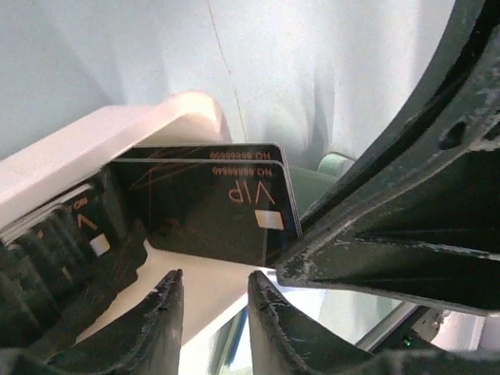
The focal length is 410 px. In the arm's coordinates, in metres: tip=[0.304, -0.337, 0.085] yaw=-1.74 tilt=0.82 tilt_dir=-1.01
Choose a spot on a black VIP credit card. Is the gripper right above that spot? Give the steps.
Black VIP credit card: pixel (209, 198)
Where the gripper would land: (134, 231)
Offset right in the image ~ 0.014 m
Offset up in the image ~ 0.023 m
Image right, in the arm's axes = (cos(yaw), sin(yaw)) = (cos(-1.74), sin(-1.74)) = (-0.168, -0.986)
Image up, in the arm's axes = (-sin(yaw), cos(yaw)) = (0.986, -0.168)
Move = offset right * image right + offset up * image up = 0.014 * (-0.168, -0.986) + 0.023 * (0.986, -0.168) = (0.020, -0.018) m
New position = tip + move = (0.304, -0.337) + (0.020, -0.018) = (0.324, -0.355) m
Distance to move = sqrt(0.020**2 + (-0.018)**2) = 0.027 m
Lined up (within 0.02 m)? 0.027 >= 0.02, so no
